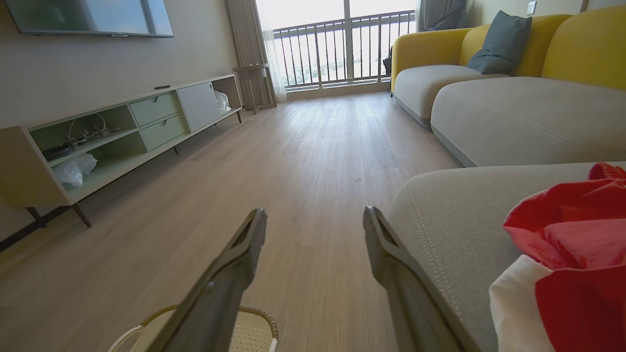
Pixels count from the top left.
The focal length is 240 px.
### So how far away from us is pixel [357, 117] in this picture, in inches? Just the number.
95.4

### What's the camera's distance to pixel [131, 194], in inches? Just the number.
57.4

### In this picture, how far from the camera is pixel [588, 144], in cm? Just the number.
54.6

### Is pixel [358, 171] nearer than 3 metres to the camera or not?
yes

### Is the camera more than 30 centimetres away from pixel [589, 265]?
no

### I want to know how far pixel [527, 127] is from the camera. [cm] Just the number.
71.2

